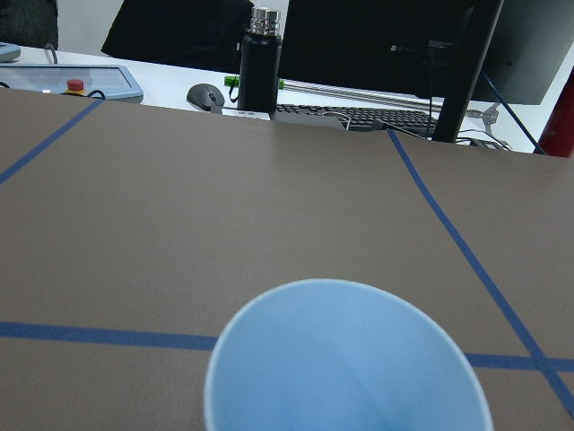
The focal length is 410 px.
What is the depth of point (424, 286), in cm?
30.4
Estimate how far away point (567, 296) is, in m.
0.318
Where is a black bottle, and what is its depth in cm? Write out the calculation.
Position in the image: (260, 57)
Edge pixels: (241, 59), (279, 63)
Apparent size = √((279 - 241)² + (63 - 59)²) = 38 px
True size ≈ 6.2 cm
Depth = focal length · true size / apparent size = 410 · 6.2 / 38 = 66.9 cm
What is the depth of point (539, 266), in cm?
34.9
